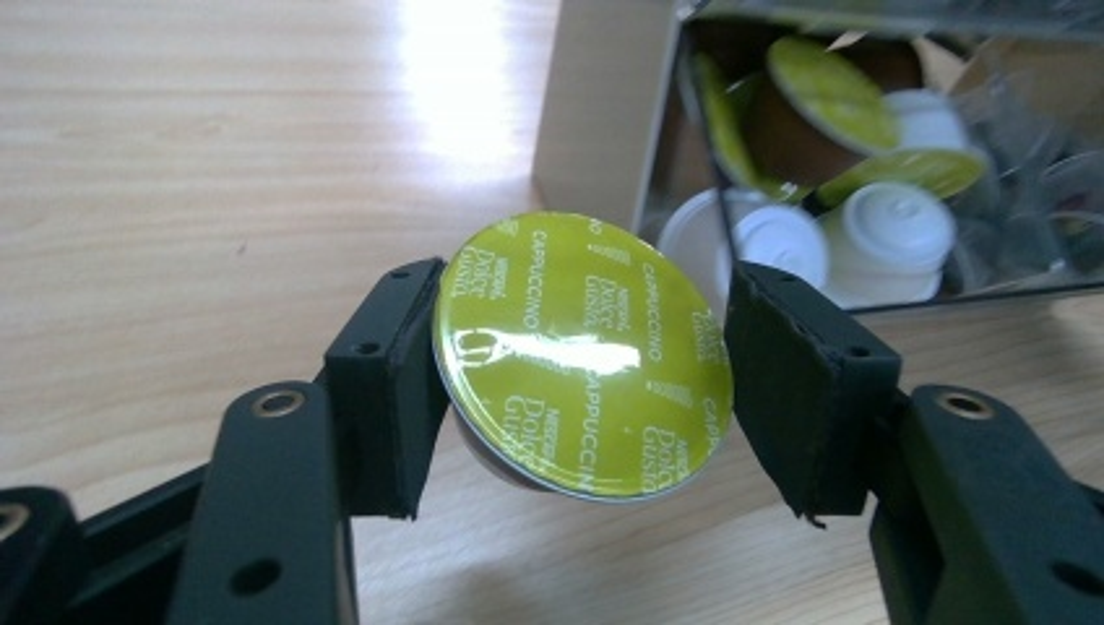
<question>what is distance of the green foil-lidded coffee capsule to the camera
A rough figure will do.</question>
<answer>82 mm.</answer>
<question>how wide the green foil-lidded coffee capsule is? A rough figure will do.</question>
<answer>47 mm.</answer>
